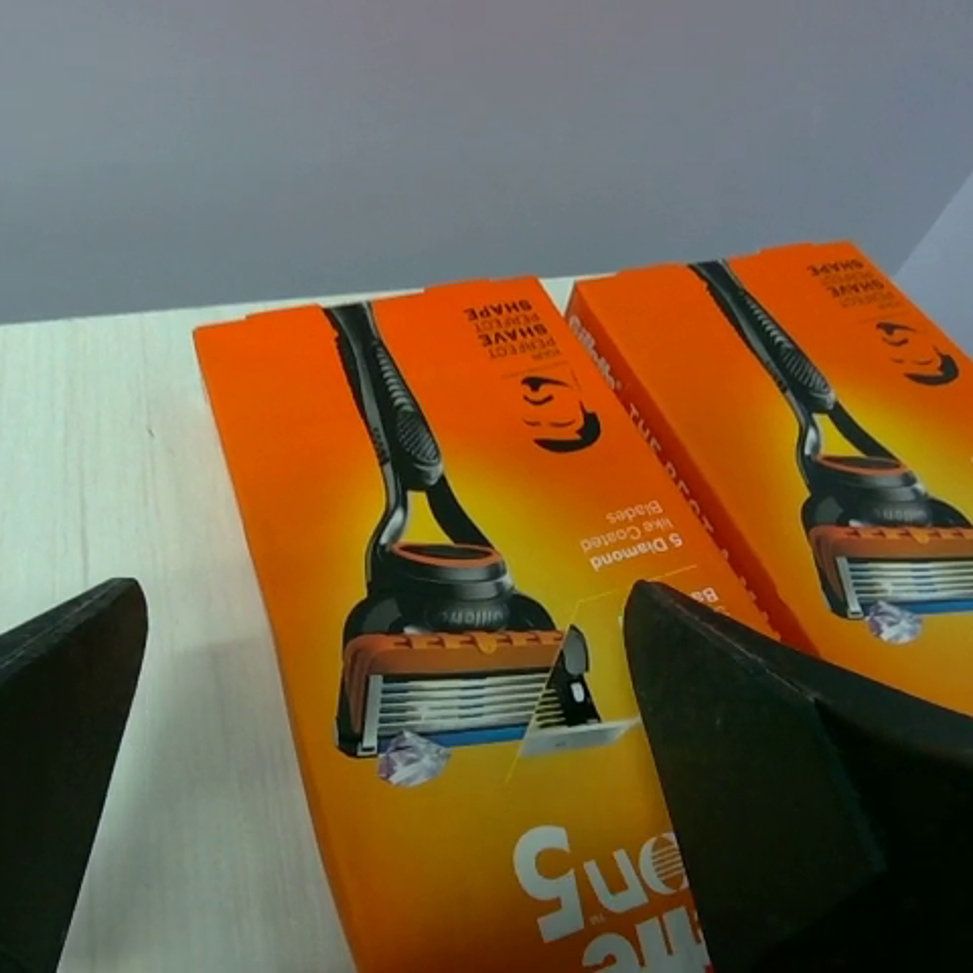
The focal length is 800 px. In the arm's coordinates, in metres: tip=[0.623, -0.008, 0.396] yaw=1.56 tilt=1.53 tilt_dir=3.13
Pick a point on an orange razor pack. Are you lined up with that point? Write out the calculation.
Orange razor pack: pixel (459, 659)
Where the gripper would land if lowered vertically: (366, 609)
Offset right in the picture ≈ 0.018 m
Offset up in the picture ≈ -0.010 m
Picture right, in the arm's axes = (cos(yaw), sin(yaw)) = (cos(1.56), sin(1.56)) = (0.011, 1.000)
Picture up, in the arm's axes = (-sin(yaw), cos(yaw)) = (-1.000, 0.011)
Move = offset right × picture right + offset up × picture up = 0.018 × (0.011, 1.000) + (-0.010) × (-1.000, 0.011) = (0.010, 0.018) m
Target = tip + move = (0.623, -0.008) + (0.010, 0.018) = (0.633, 0.010) m
Distance to move = √(0.010² + 0.018²) = 0.021 m
Lined up (within 0.02 m)? 0.021 ≥ 0.02, so no
